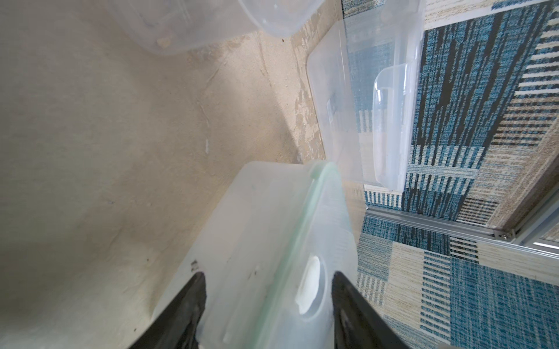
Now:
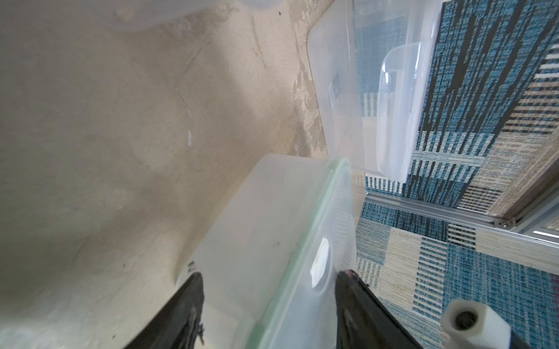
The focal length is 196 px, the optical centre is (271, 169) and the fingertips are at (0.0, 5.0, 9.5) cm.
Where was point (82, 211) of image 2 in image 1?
[118, 205]
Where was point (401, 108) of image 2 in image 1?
[393, 121]
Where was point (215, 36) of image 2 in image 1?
[230, 59]
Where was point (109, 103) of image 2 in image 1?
[145, 113]
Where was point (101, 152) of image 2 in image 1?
[136, 154]
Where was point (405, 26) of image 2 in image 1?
[393, 50]
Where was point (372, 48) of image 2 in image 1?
[365, 70]
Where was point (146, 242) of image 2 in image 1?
[167, 239]
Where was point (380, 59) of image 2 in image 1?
[373, 79]
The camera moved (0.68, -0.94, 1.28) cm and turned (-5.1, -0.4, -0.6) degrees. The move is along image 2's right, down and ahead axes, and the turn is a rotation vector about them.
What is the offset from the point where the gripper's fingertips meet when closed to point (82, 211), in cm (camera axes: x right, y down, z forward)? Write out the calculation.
Match in image 1: (118, 205)
Lens distortion: small
Without the rotation = (118, 205) rotated by (5.1, 0.4, 0.6) degrees = (122, 186)
Shift in x = 122 − 82 = 40 px
Pixels from centre = 122 − 271 = -149 px
Depth = (focal length × move right − pixels from centre × move ahead) ÷ shift = (196 × 0.68 − (-149) × 1.28) ÷ 40 = (133.28 − (-190.72)) ÷ 40 = 324 ÷ 40 = 8.1 cm
Right of the camera = (x − centre x) × depth ÷ focal length = (82 − 271) × 8.1 ÷ 196 = -7.8 cm
Down from the camera = (y − centre y) × depth ÷ focal length = (211 − 169) × 8.1 ÷ 196 = 1.7 cm
From the fingertips = (right, down, depth) − fingertips = (-7.8, 1.7, 8.1) − (0.0, 5.0, 9.5) = (-7.8, -3.3, -1.4) cm
If I closed now, would that point be between the fingertips? no
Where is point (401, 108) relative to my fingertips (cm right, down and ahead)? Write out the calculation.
Match in image 1: (393, 121)
Lens distortion: small
Without the rotation = (393, 121) rotated by (5.1, 0.4, 0.6) degrees = (399, 103)
Shift in y = 103 − 108 = -5 px, too small to triangulate
Depth by eye ≈ 18.6 cm
Right of the camera ≈ 12.4 cm
Down from the camera ≈ -5.5 cm
From the fingertips = (right, down, depth) − fingertips = (12.4, -5.5, 18.6) − (0.0, 5.0, 9.5) = (12.4, -10.5, 9.1) cm
If I closed now, would that point be between the fingertips? no
